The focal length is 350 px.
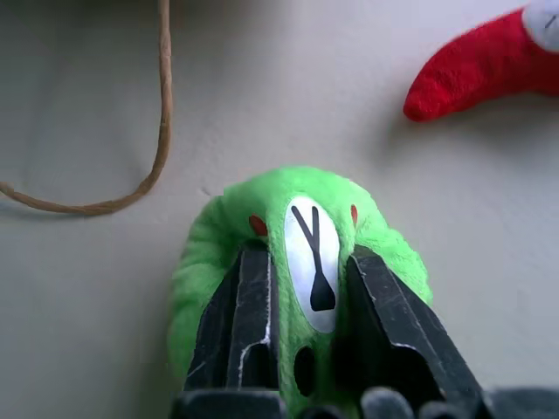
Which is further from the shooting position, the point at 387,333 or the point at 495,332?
the point at 495,332

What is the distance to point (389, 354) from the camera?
6.1cm

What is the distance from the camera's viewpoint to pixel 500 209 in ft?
0.444

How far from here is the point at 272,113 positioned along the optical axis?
157 mm

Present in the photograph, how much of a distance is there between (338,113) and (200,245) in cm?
8.9

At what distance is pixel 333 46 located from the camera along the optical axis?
16.6cm

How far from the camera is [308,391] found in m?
0.070

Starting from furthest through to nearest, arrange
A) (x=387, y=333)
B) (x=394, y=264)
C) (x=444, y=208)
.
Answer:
(x=444, y=208) > (x=394, y=264) > (x=387, y=333)

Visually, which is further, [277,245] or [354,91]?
[354,91]

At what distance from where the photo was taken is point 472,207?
13.7cm

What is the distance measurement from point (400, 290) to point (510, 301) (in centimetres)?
8.1

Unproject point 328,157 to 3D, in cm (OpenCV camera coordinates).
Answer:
(2.3, -2.3, 14.9)

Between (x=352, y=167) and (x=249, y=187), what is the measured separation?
0.062 metres

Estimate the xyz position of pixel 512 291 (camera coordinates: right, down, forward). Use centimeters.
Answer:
(8.7, 3.0, 12.5)

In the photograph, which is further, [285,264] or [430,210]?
[430,210]

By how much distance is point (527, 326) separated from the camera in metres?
0.121

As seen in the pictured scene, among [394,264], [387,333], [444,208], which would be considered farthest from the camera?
[444,208]

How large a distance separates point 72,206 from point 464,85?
17.5cm

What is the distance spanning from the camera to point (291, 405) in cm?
6.7

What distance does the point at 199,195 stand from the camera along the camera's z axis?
0.147 m

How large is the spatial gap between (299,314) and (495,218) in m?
0.103

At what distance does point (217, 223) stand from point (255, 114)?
0.223 feet

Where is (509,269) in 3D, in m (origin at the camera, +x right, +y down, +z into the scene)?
(0.088, 0.022, 0.127)
